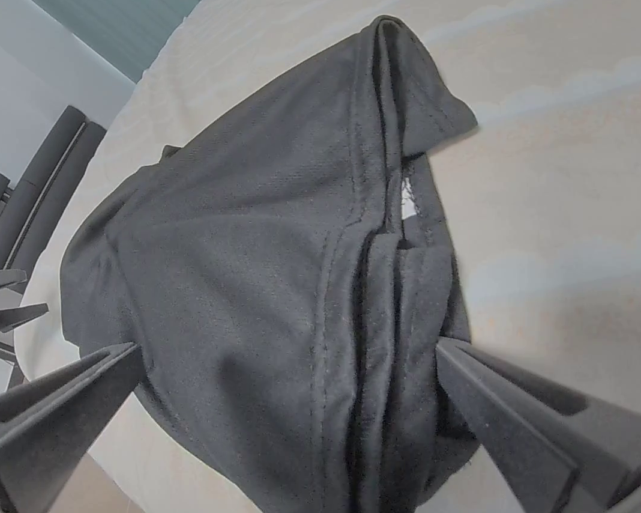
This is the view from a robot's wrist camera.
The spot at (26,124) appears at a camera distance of 124.6 cm.
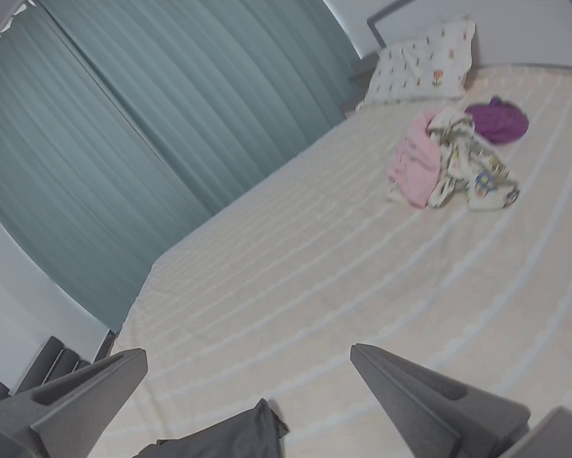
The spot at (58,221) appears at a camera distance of 127.9 cm.
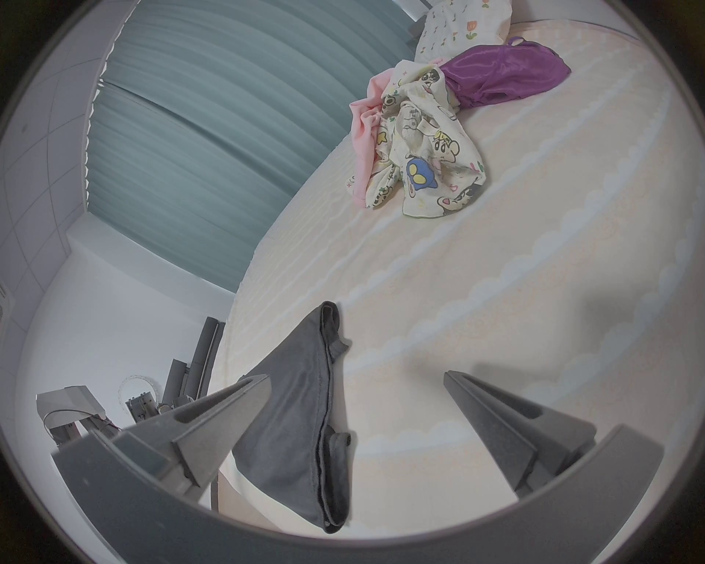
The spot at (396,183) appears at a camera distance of 26.4 cm.
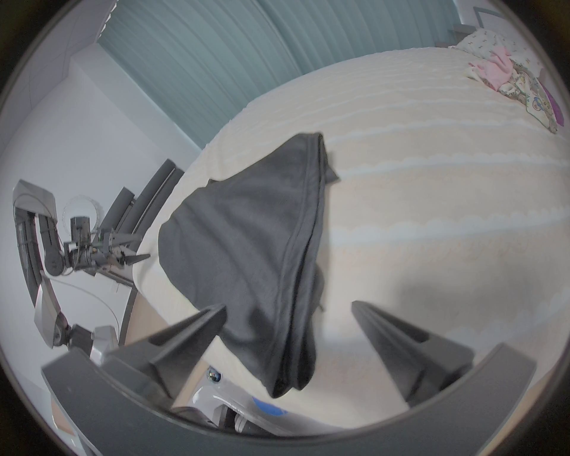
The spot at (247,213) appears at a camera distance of 16.4 cm.
